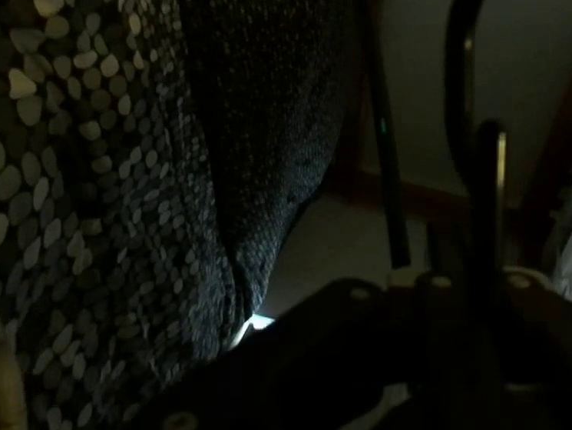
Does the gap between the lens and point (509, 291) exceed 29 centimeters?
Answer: no
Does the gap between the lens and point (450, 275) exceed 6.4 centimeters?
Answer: yes
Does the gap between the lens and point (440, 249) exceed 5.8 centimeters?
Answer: yes
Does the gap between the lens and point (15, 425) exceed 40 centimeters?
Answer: no
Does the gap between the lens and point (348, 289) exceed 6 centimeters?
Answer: yes
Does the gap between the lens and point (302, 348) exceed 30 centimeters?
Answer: no
